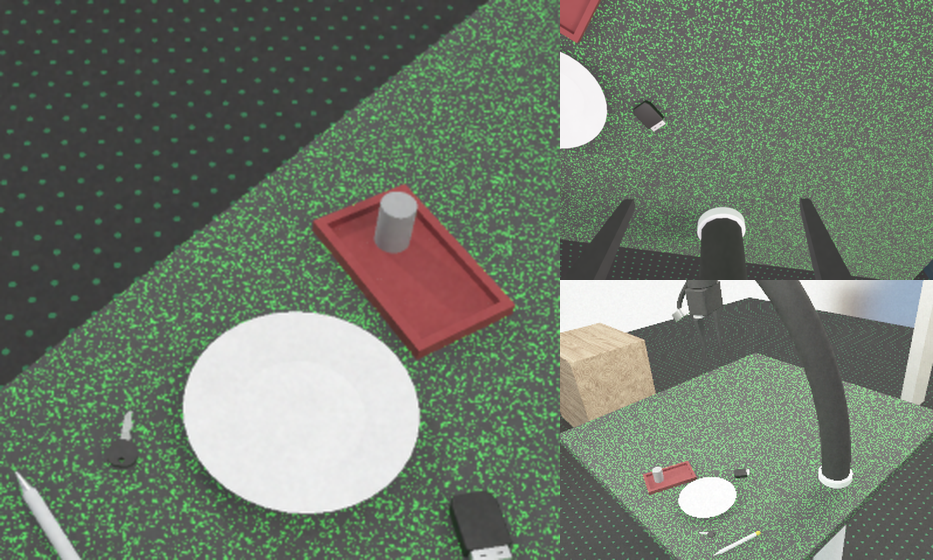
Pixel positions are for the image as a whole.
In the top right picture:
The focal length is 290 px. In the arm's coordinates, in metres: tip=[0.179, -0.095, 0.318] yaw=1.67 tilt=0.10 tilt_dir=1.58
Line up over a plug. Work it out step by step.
Plug: pixel (649, 116)
Going straight down, the gripper lands at: (711, 32)
Error right in the image: about -0.095 m
Error up in the image: about -0.111 m
Image right, in the arm's axes = (cos(yaw), sin(yaw)) = (cos(1.67), sin(1.67)) = (-0.099, 0.995)
Image up, in the arm's axes = (-sin(yaw), cos(yaw)) = (-0.995, -0.099)
Move = error right * image right + error up * image up = -0.095 * (-0.099, 0.995) + (-0.111) * (-0.995, -0.099) = (0.120, -0.084) m
Goal = tip + move = (0.179, -0.095) + (0.120, -0.084) = (0.299, -0.179) m
Distance to move = sqrt(0.120^2 + (-0.084)^2) = 0.146 m
Already lined up (within 0.02 m)? 0.146 >= 0.02, so no
